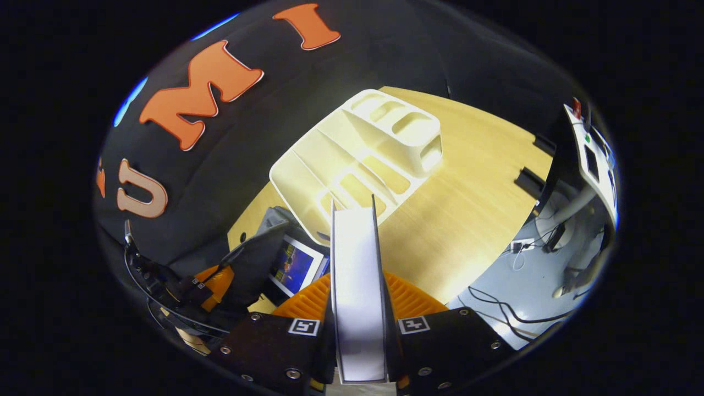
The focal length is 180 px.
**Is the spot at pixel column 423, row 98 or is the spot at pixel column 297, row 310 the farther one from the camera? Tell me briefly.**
That's the spot at pixel column 423, row 98.

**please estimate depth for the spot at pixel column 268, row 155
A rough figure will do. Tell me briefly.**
Around 63 centimeters.

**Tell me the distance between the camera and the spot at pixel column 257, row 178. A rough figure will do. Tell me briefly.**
Roughly 67 centimeters.

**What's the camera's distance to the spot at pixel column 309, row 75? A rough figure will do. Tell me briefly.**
The depth is 47 centimeters.

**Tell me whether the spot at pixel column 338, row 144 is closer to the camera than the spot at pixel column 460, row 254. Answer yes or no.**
No

